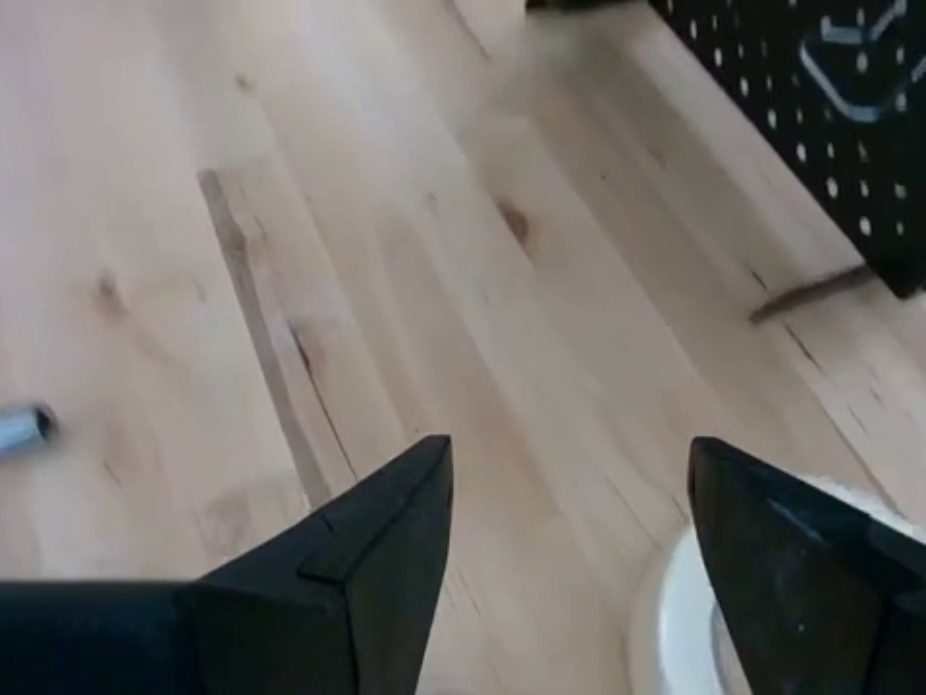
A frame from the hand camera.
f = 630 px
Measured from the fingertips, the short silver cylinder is 9.0 inches away.
